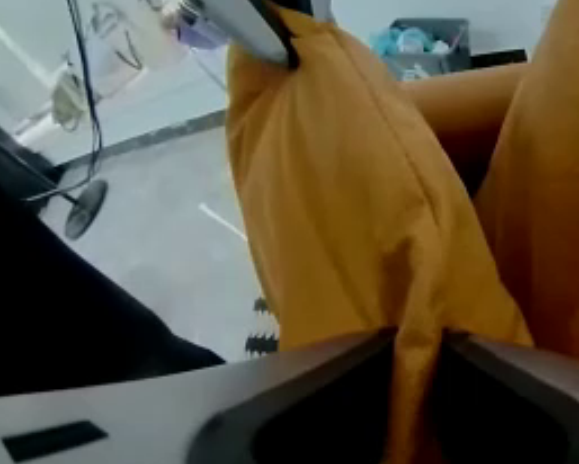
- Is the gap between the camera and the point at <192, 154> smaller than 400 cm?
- Yes.
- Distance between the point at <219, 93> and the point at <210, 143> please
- 29.2 cm.
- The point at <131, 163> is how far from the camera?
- 204.1 cm.
